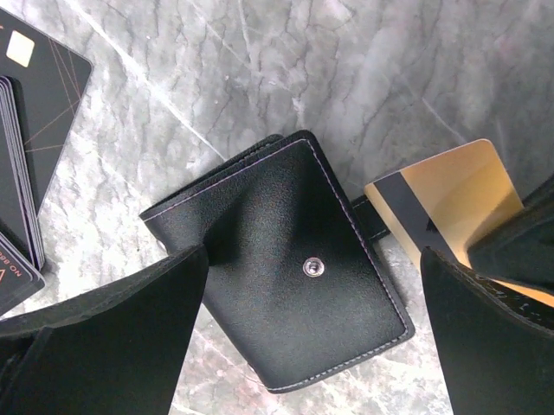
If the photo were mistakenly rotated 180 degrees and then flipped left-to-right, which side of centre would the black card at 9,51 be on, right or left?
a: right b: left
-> b
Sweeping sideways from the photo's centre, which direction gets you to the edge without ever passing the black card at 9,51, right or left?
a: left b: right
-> b
